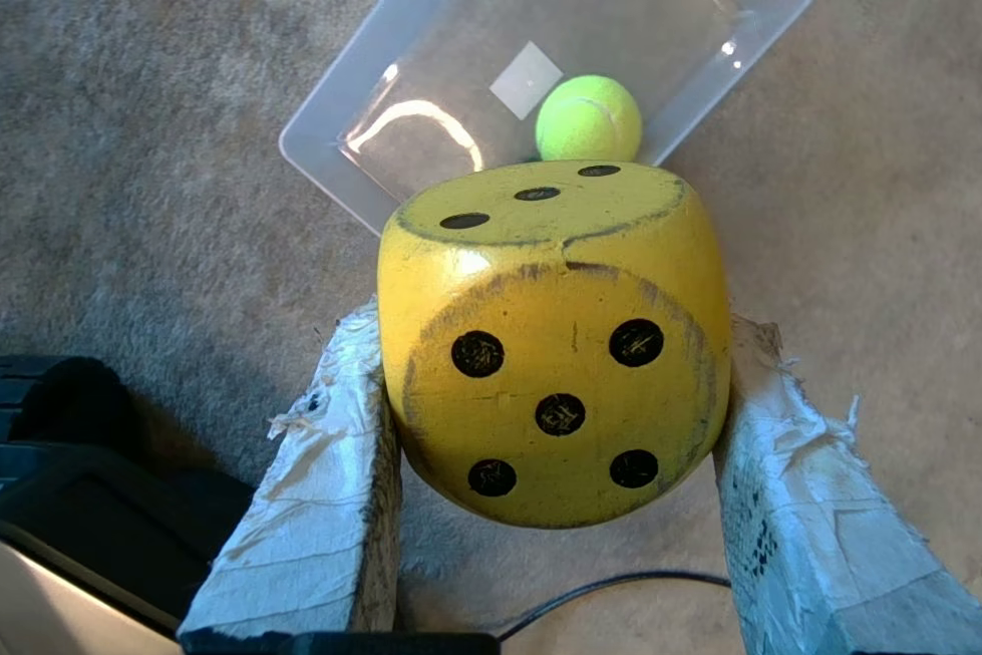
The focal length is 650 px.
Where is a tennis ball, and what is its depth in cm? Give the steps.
Position in the image: (588, 118)
Edge pixels: (538, 117), (641, 118)
Span in pixels = √((641 - 538)² + (118 - 117)²) = 103 px
Real span ≈ 6.2 cm
Distance from the camera = focal length × real span / span in pixels = 650 × 6.2 / 103 = 39.1 cm
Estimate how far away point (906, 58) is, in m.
0.422
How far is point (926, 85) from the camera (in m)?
0.427
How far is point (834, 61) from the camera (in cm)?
42.4
